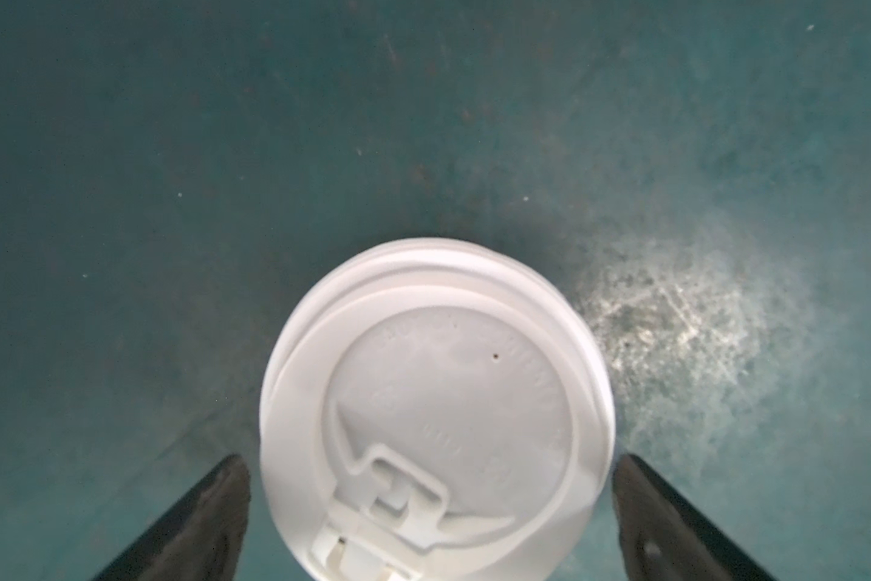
Q1. Depth reading at the white lid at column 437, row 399?
A1. 8.9 cm

Q2. vertical offset, wrist-cam image, gripper line to the white lid
A2. up: 2.2 cm

